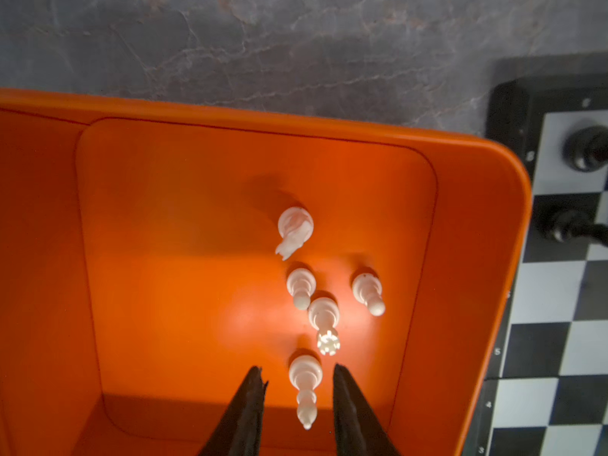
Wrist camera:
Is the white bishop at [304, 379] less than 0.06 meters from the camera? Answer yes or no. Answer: No.
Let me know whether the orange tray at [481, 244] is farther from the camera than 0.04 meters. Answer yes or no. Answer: Yes.
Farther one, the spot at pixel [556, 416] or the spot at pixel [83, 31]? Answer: The spot at pixel [556, 416].
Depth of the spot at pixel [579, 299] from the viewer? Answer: 0.132 meters.
